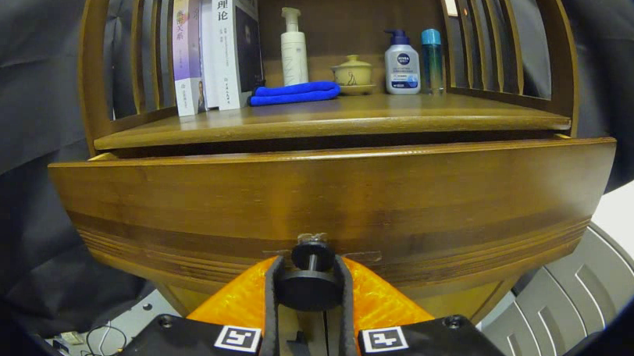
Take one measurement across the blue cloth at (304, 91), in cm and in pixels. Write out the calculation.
Real size ≈ 13.2 cm
Edge pixels: (251, 96), (339, 89)
Size in pixels = sqrt((339 - 251)^2 + (96 - 89)^2) = 88 px
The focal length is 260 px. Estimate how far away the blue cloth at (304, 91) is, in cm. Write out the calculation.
Distance = focal length * real size / size in pixels = 260 * 13.2 / 88 = 39.0 cm
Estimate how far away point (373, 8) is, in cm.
44.1
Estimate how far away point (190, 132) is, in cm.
20.7
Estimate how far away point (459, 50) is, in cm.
41.7
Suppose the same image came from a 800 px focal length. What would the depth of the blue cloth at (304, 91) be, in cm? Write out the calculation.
Distance = focal length * real size / size in pixels = 800 * 13.2 / 88 = 120.0 cm
